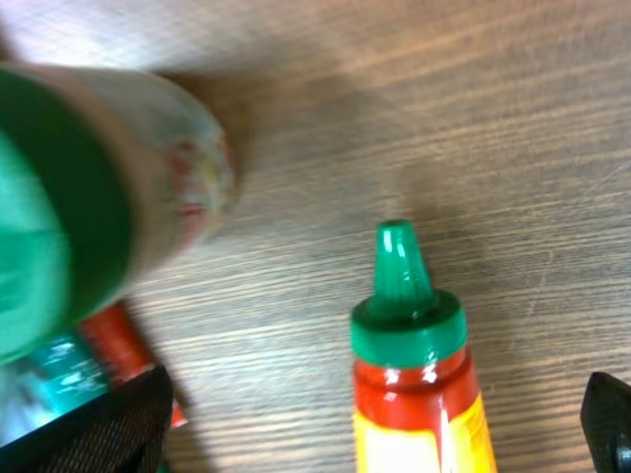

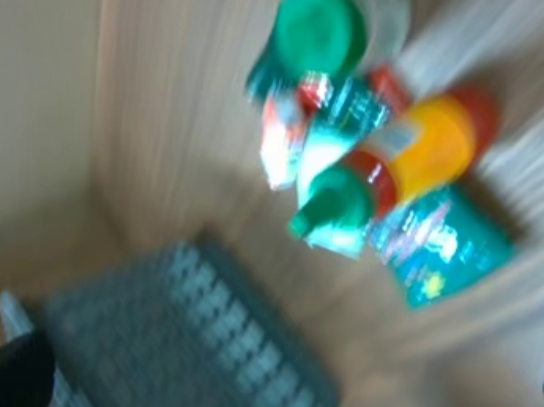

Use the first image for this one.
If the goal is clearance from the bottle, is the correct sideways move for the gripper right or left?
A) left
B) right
A
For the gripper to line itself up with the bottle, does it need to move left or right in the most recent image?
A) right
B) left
A
